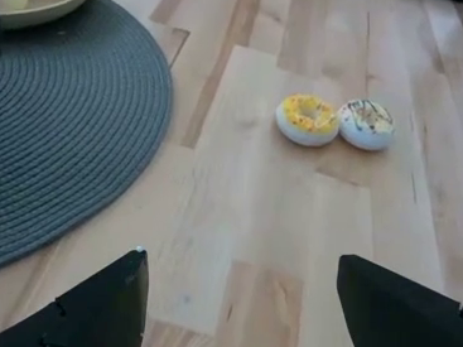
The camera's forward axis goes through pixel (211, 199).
Q1. How many cm is the small yellow sprinkled donut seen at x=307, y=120 from the camera along each axis? The axes are x forward, y right, z down; give signed x, y, z.
A1. (30.3, 7.0, -5.8)

